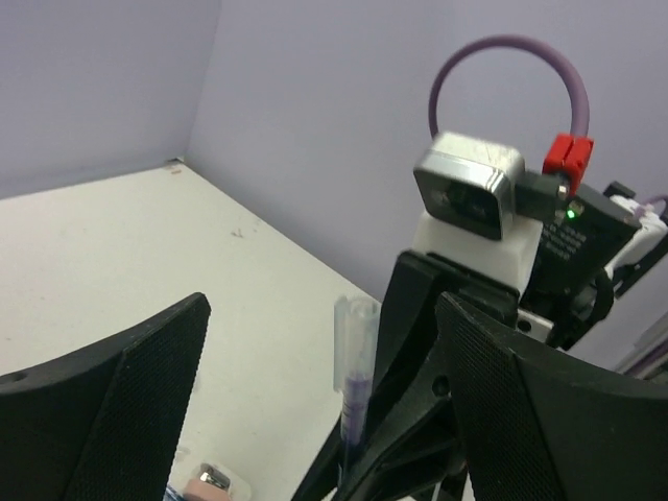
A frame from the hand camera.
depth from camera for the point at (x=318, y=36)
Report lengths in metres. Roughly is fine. Approximately 0.78 metres.
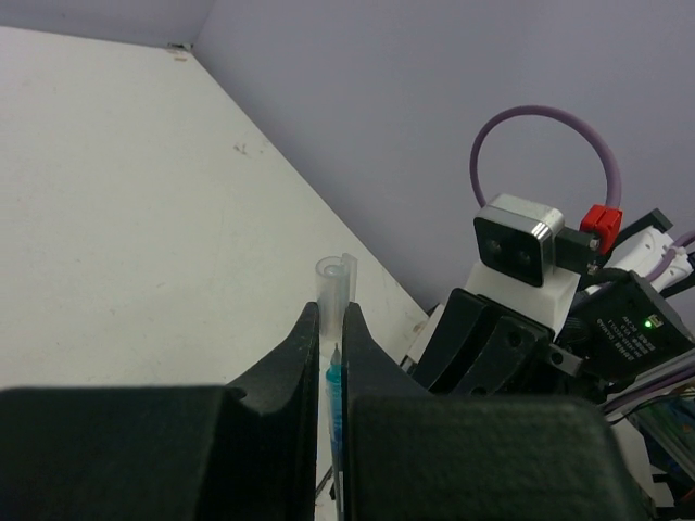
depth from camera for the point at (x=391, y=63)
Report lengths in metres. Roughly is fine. Approximately 0.72 metres.
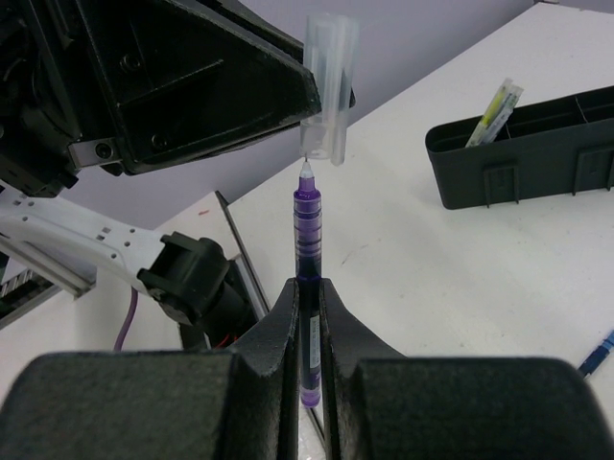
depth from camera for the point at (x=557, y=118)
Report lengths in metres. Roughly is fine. Approximately 0.41 metres.
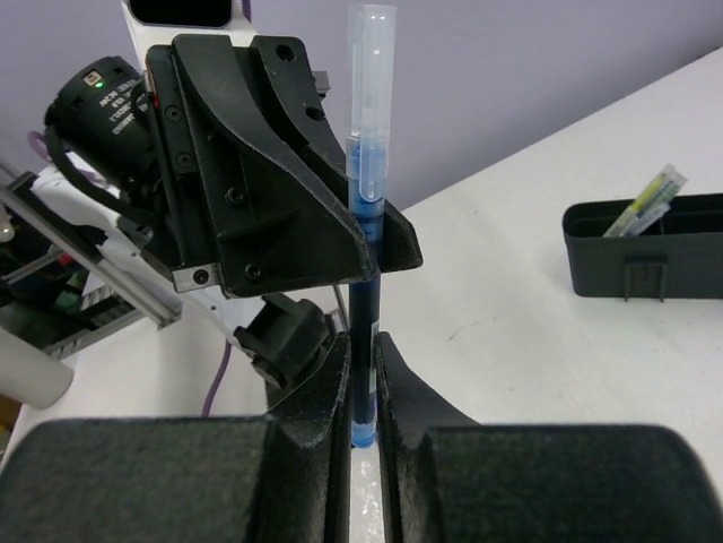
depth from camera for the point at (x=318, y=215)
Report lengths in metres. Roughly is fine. Approximately 0.13 metres.
